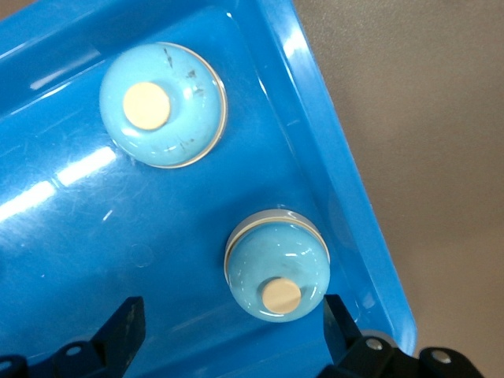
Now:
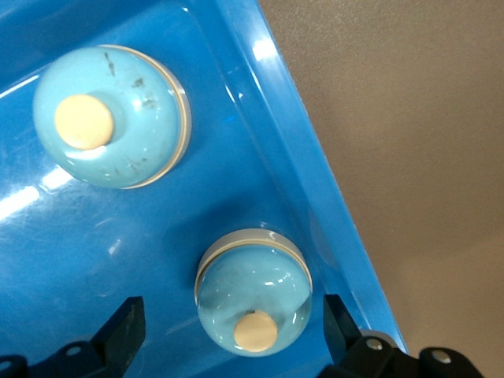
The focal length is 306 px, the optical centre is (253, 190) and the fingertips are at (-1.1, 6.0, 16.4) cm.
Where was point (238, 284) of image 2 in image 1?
[265, 255]
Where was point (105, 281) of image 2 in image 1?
[143, 253]
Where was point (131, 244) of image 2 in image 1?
[169, 220]
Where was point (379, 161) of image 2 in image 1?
[393, 151]
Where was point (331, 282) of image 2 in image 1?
[347, 261]
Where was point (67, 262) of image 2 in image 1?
[111, 234]
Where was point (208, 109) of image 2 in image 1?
[242, 100]
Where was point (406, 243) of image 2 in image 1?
[416, 229]
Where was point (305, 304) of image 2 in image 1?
[324, 276]
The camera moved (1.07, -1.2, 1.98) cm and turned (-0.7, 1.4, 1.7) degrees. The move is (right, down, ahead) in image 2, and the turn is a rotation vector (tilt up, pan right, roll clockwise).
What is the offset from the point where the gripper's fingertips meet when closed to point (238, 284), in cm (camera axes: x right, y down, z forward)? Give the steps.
In image 1: (265, 255)
Lens distortion: small
Without the rotation = (265, 255) rotated by (0.7, -1.4, -1.7) degrees = (259, 251)
Disparity in y = 251 − 284 = -33 px
Pixels from centre = 251 − 190 = 61 px
Depth = (focal length × move down − pixels from centre × move ahead) / disparity = (306 × (-1.2) − 61 × 1.98) / (-33) = (-367.2 − 120.78) / (-33) = -487.98 / (-33) = 14.8 cm
Right of the camera = (x − centre x) × depth / focal length = (238 − 253) × 14.8 / 306 = -0.7 cm
Down from the camera = (y − centre y) × depth / focal length = (284 − 190) × 14.8 / 306 = 4.5 cm
Offset = (right, down, depth) − fingertips = (-0.7, 4.5, 14.8) − (-1.1, 6.0, 16.4) = (0.4, -1.5, -1.6) cm
Would the fingertips close on that exact spot? maybe
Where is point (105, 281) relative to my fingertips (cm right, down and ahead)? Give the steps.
In image 1: (143, 253)
Lens distortion: small
Without the rotation = (143, 253) rotated by (0.7, -1.4, -1.7) degrees = (137, 253)
Disparity in x = 137 − 105 = 32 px
Pixels from centre = 137 − 253 = -116 px
Depth = (focal length × move right − pixels from centre × move ahead) / disparity = (306 × 1.07 − (-116) × 1.98) / 32 = (327.42 − (-229.68)) / 32 = 557.1 / 32 = 17.4 cm
Right of the camera ≈ -8.6 cm
Down from the camera ≈ 5.2 cm
Offset = (right, down, depth) − fingertips = (-8.6, 5.2, 17.4) − (-1.1, 6.0, 16.4) = (-7.5, -0.8, 1.0) cm
Would the fingertips close on that exact spot? no
